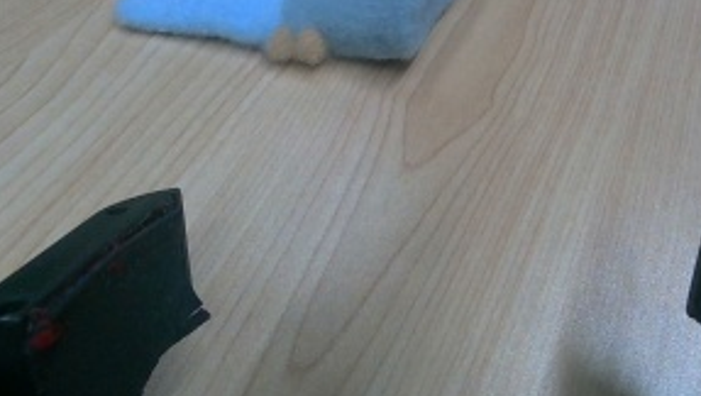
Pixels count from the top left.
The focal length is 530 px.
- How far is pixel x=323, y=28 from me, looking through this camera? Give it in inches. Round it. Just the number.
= 6
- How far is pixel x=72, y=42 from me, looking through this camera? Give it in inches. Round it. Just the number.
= 7
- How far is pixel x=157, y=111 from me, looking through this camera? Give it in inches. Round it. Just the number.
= 6
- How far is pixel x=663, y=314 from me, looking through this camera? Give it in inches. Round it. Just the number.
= 4
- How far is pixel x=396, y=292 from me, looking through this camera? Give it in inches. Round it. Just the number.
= 5
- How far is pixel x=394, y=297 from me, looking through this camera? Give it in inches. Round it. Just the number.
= 5
